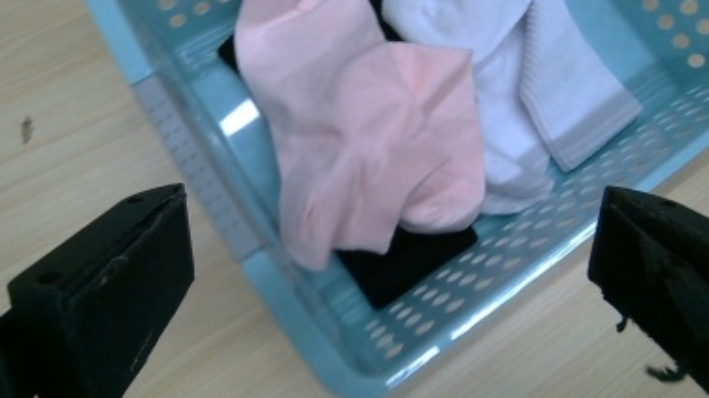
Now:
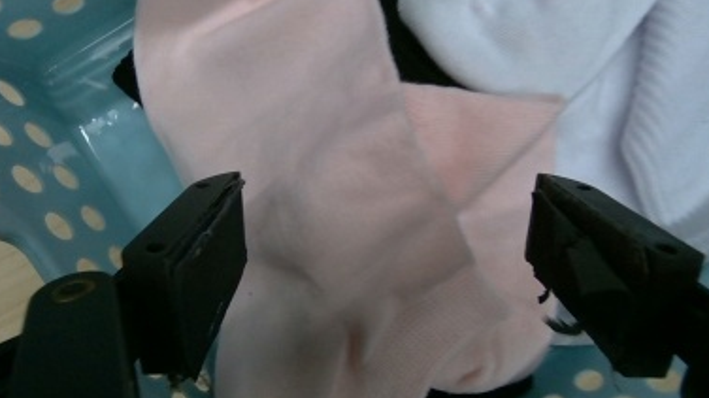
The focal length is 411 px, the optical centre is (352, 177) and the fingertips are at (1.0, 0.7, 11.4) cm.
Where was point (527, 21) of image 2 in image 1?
[452, 17]
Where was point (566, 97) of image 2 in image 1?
[475, 51]
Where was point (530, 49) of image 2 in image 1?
[456, 33]
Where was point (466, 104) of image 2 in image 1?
[420, 50]
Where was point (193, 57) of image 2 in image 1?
[267, 38]
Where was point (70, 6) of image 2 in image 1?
[202, 10]
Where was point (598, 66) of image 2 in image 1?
[496, 43]
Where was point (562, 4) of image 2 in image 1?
[471, 8]
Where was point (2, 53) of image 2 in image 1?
[163, 34]
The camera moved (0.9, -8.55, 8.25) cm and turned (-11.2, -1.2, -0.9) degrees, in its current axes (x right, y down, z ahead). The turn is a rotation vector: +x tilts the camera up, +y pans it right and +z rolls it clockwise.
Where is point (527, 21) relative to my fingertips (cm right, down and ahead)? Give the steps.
Match in image 1: (452, 17)
Lens distortion: small
With the camera's turn undone = (452, 17) rotated by (11.2, 1.2, 0.9) degrees = (476, -84)
Disparity in y = -84 - 21 = -105 px
Pixels from centre = -84 - 177 = -261 px
Depth = (focal length * move down - pixels from centre * move ahead) / disparity = (411 * (-8.55) - (-261) * 8.25) / (-105) = (-3514.05 - (-2153.25)) / (-105) = -1360.8 / (-105) = 13.0 cm
Right of the camera = (x - centre x) * depth / focal length = (527 - 352) * 13.0 / 411 = 5.5 cm
Down from the camera = (y - centre y) * depth / focal length = (21 - 177) * 13.0 / 411 = -4.9 cm
Offset = (right, down, depth) - fingertips = (5.5, -4.9, 13.0) - (1.0, 0.7, 11.4) = (4.5, -5.6, 1.6) cm
Would closing now pinch that exact spot? no
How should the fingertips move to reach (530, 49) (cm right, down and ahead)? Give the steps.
Match in image 1: (456, 33)
Lens distortion: small
With the camera's turn undone = (456, 33) rotated by (11.2, 1.2, 0.9) degrees = (479, -64)
Disparity in y = -64 - 49 = -113 px
Pixels from centre = -64 - 177 = -241 px
Depth = (focal length * move down - pixels from centre * move ahead) / disparity = (411 * (-8.55) - (-241) * 8.25) / (-113) = (-3514.05 - (-1988.25)) / (-113) = -1525.8 / (-113) = 13.5 cm
Right of the camera = (x - centre x) * depth / focal length = (530 - 352) * 13.5 / 411 = 5.8 cm
Down from the camera = (y - centre y) * depth / focal length = (49 - 177) * 13.5 / 411 = -4.2 cm
Offset = (right, down, depth) - fingertips = (5.8, -4.2, 13.5) - (1.0, 0.7, 11.4) = (4.8, -4.9, 2.1) cm
Would closing now pinch that exact spot? no
